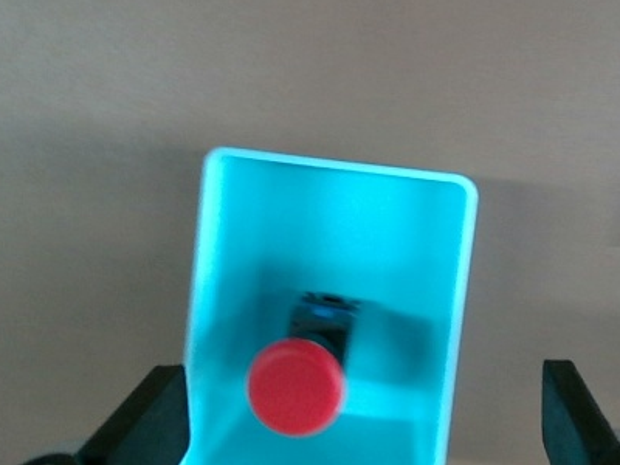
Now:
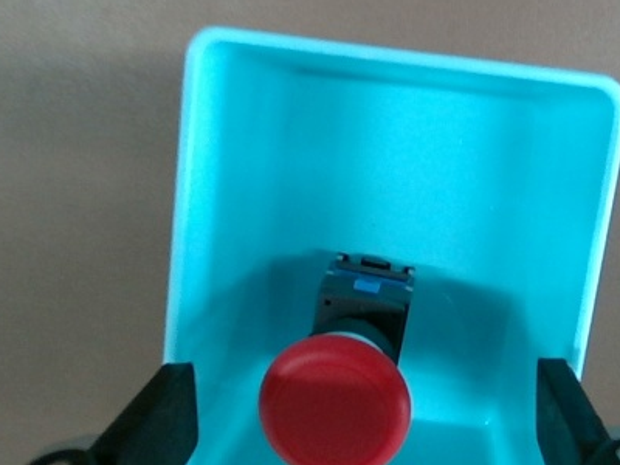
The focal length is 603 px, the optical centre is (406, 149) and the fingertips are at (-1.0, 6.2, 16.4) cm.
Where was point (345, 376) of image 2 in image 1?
[301, 365]
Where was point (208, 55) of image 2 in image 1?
[218, 163]
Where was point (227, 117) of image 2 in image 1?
[229, 201]
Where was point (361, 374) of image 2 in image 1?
[312, 364]
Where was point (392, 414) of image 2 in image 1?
[332, 390]
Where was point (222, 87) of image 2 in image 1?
[227, 183]
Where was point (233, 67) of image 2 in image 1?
[235, 170]
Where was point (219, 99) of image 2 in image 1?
[225, 190]
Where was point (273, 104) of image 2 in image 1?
[261, 189]
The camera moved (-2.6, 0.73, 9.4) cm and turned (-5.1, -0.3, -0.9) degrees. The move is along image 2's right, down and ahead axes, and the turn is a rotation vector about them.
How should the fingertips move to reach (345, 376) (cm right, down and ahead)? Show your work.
In image 1: (301, 365)
Lens distortion: small
With the camera's turn undone = (301, 365) rotated by (5.1, 0.3, 0.9) degrees = (304, 304)
Parallax in y = 304 - 376 = -72 px
Pixels from centre = 304 - 149 = 155 px
Depth = (focal length * move down - pixels from centre * move ahead) / parallax = (603 * 0.73 - 155 * 9.4) / (-72) = (440.19 - 1457) / (-72) = -1016.81 / (-72) = 14.1 cm
Right of the camera = (x - centre x) * depth / focal length = (345 - 406) * 14.1 / 603 = -1.4 cm
Down from the camera = (y - centre y) * depth / focal length = (376 - 149) * 14.1 / 603 = 5.3 cm
From the fingertips = (right, down, depth) - fingertips = (-1.4, 5.3, 14.1) - (-1.0, 6.2, 16.4) = (-0.4, -0.9, -2.3) cm
Would closing now pinch that exact spot? maybe
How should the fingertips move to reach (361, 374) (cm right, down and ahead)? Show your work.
In image 1: (312, 364)
Lens distortion: small
With the camera's turn undone = (312, 364) rotated by (5.1, 0.3, 0.9) degrees = (315, 304)
Parallax in y = 304 - 374 = -70 px
Pixels from centre = 304 - 149 = 155 px
Depth = (focal length * move down - pixels from centre * move ahead) / parallax = (603 * 0.73 - 155 * 9.4) / (-70) = (440.19 - 1457) / (-70) = -1016.81 / (-70) = 14.5 cm
Right of the camera = (x - centre x) * depth / focal length = (361 - 406) * 14.5 / 603 = -1.1 cm
Down from the camera = (y - centre y) * depth / focal length = (374 - 149) * 14.5 / 603 = 5.4 cm
From the fingertips = (right, down, depth) - fingertips = (-1.1, 5.4, 14.5) - (-1.0, 6.2, 16.4) = (-0.1, -0.8, -1.9) cm
Would closing now pinch that exact spot? yes
